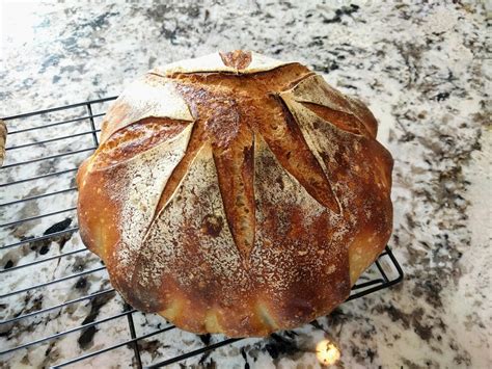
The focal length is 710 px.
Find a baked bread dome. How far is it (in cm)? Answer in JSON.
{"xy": [236, 194], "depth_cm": 50.9}
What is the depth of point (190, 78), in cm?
55.8
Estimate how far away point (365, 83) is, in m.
0.753
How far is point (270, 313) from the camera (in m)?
0.513
